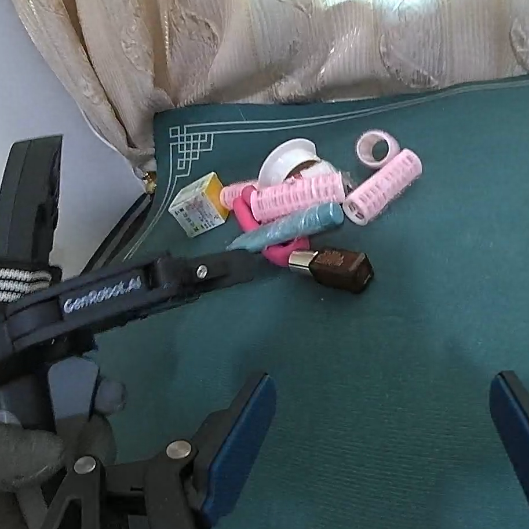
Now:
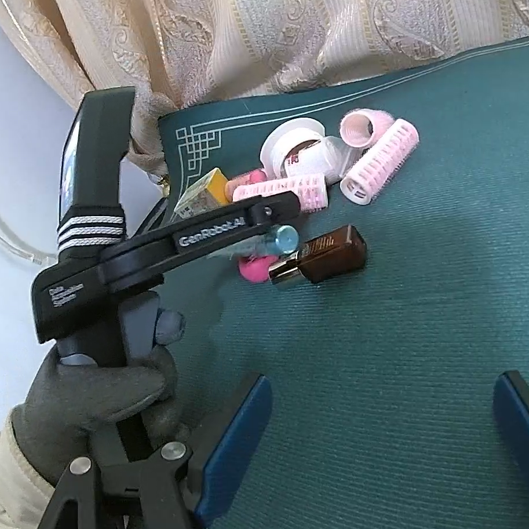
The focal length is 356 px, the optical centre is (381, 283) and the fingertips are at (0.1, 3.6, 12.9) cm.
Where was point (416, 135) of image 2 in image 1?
[419, 166]
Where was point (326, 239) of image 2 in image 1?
[335, 255]
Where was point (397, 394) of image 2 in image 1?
[401, 398]
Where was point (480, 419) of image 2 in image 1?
[474, 419]
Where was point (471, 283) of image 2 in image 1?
[465, 306]
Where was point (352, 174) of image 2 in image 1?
[354, 196]
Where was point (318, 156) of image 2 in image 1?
[321, 175]
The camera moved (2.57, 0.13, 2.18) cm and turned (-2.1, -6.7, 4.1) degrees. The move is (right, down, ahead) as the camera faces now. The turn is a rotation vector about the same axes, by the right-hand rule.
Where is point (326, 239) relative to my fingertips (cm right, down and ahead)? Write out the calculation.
In image 1: (335, 255)
Lens distortion: small
Without the rotation = (335, 255) rotated by (2.1, 6.7, -4.1) degrees = (374, 244)
Disparity in x = 374 − 326 = 48 px
Pixels from centre = 374 − 381 = -7 px
Depth = (focal length × move right − pixels from centre × move ahead) ÷ disparity = (356 × 2.57 − (-7) × 2.18) ÷ 48 = (914.92 − (-15.26)) ÷ 48 = 930.18 ÷ 48 = 19.4 cm
Right of the camera = (x − centre x) × depth ÷ focal length = (326 − 381) × 19.4 ÷ 356 = -3.0 cm
Down from the camera = (y − centre y) × depth ÷ focal length = (239 − 283) × 19.4 ÷ 356 = -2.4 cm
Offset = (right, down, depth) − fingertips = (-3.0, -2.4, 19.4) − (0.1, 3.6, 12.9) = (-3.1, -6.0, 6.5) cm
Between the fingers? no
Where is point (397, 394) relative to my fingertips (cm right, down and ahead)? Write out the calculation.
In image 1: (401, 398)
Lens distortion: small
Without the rotation = (401, 398) rotated by (2.1, 6.7, -4.1) degrees = (451, 382)
Disparity in x = 451 − 397 = 54 px
Pixels from centre = 451 − 381 = 70 px
Depth = (focal length × move right − pixels from centre × move ahead) ÷ disparity = (356 × 2.57 − 70 × 2.18) ÷ 54 = (914.92 − 152.6) ÷ 54 = 762.32 ÷ 54 = 14.1 cm
Right of the camera ≈ 0.6 cm
Down from the camera ≈ 4.6 cm
Offset = (right, down, depth) − fingertips = (0.6, 4.6, 14.1) − (0.1, 3.6, 12.9) = (0.5, 1.0, 1.2) cm
Between the fingers? maybe
